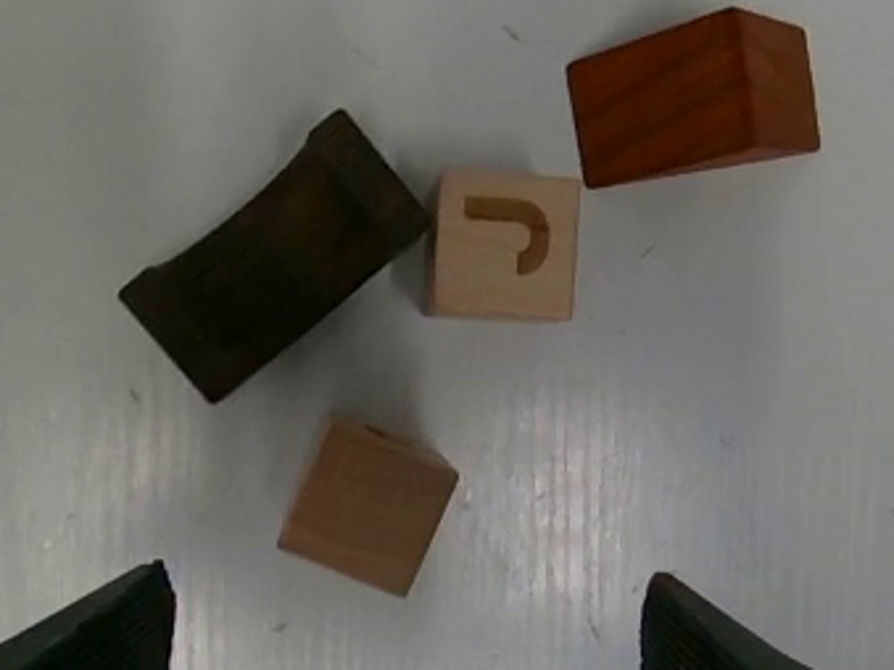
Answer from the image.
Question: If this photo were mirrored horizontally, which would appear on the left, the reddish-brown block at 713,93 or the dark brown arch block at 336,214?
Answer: the reddish-brown block

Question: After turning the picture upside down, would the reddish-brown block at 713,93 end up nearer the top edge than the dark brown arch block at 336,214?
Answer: no

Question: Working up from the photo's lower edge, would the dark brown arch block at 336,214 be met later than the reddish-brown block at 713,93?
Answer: no

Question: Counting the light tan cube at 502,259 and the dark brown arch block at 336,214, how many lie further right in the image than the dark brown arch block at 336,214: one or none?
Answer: one

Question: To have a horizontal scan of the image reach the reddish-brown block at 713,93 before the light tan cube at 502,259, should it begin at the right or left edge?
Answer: right

